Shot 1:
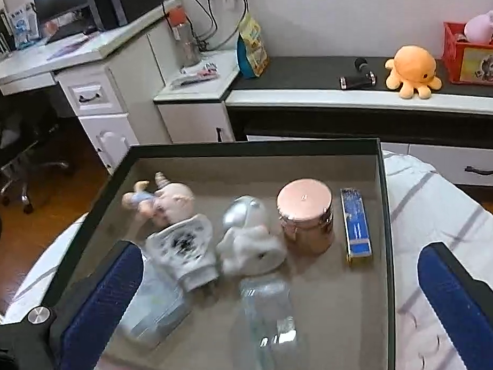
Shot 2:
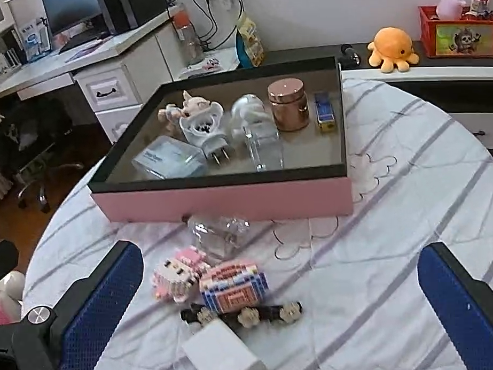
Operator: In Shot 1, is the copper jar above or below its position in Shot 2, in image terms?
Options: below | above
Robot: below
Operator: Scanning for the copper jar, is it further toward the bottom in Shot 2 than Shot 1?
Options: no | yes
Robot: no
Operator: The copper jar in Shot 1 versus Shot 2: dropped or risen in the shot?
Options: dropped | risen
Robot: dropped
